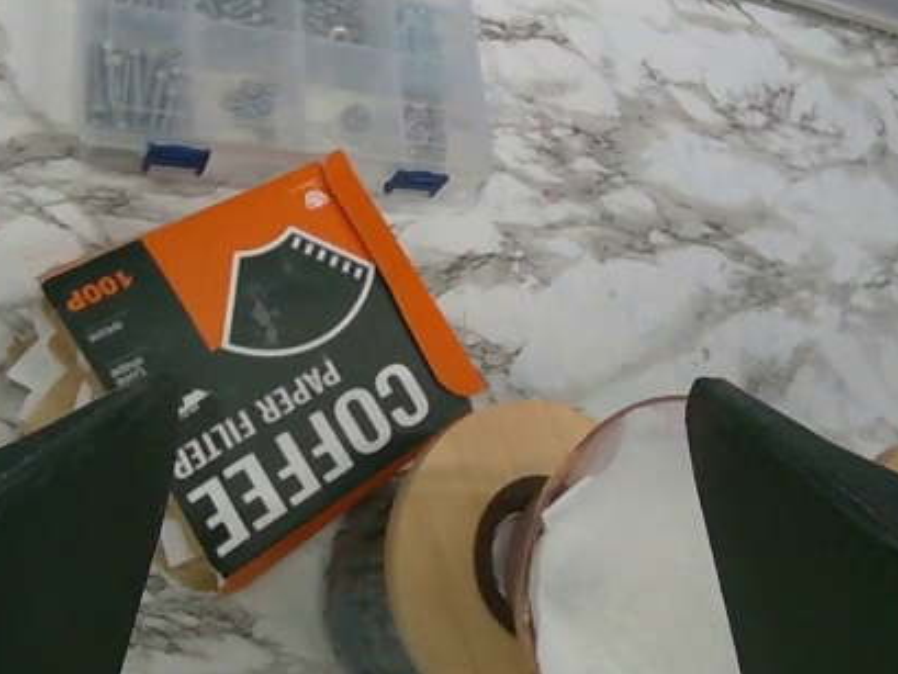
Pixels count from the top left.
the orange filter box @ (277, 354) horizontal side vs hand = left
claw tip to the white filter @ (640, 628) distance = 133 mm
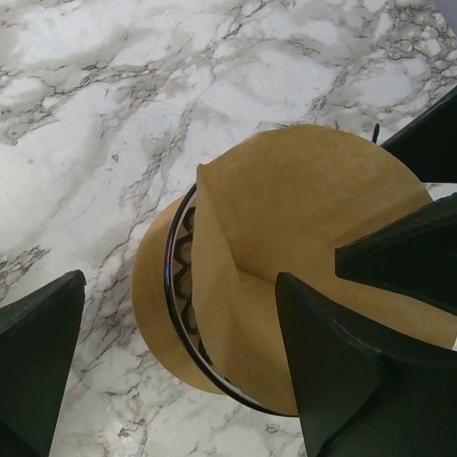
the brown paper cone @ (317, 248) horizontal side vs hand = right
